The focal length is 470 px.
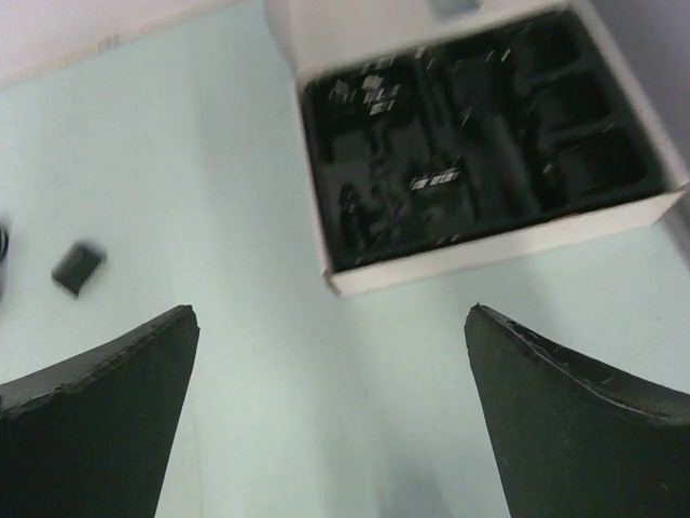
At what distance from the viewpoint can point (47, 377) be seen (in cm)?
8.7

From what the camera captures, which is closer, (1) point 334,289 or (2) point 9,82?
(1) point 334,289

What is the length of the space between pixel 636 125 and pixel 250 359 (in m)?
0.366

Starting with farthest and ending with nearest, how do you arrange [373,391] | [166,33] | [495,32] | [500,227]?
[166,33], [495,32], [373,391], [500,227]

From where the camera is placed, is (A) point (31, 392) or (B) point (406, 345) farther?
(B) point (406, 345)

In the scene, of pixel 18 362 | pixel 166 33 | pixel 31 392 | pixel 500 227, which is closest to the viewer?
pixel 31 392

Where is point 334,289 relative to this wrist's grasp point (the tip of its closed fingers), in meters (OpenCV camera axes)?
(-0.004, 0.008, 0.245)

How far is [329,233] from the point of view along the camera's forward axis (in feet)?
1.233

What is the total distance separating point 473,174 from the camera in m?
0.376

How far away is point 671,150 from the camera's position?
1.133ft

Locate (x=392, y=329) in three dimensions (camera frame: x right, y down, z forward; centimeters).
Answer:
(4.0, 6.0, 39.5)

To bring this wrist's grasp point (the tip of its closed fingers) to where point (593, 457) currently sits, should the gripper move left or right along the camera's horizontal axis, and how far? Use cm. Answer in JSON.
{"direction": "right", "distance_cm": 4.6}

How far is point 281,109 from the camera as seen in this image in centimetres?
51.2

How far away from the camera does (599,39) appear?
0.395 meters

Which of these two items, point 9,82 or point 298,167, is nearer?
point 298,167

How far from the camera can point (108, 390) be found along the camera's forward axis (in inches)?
3.50

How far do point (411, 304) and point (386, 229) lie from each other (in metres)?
0.072

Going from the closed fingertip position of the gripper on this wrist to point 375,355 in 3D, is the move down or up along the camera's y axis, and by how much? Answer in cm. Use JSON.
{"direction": "down", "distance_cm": 6.3}

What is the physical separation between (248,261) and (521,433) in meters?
0.367

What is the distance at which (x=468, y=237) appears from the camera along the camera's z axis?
0.359 m

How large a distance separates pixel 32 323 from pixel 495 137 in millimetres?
487

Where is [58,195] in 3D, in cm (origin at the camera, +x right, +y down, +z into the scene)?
(-33.5, -7.4, 52.9)

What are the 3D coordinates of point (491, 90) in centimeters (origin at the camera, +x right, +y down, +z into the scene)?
(12.7, -14.7, 40.8)

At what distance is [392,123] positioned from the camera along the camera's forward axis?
1.380 ft

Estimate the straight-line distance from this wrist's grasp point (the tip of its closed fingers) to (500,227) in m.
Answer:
0.242

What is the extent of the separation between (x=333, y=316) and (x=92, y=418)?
329 mm
